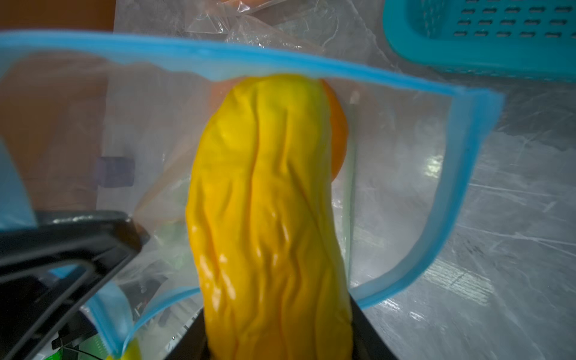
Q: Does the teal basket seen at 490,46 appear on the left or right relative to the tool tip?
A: The teal basket seen at 490,46? right.
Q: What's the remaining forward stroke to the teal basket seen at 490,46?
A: Close to 6.4 centimetres.
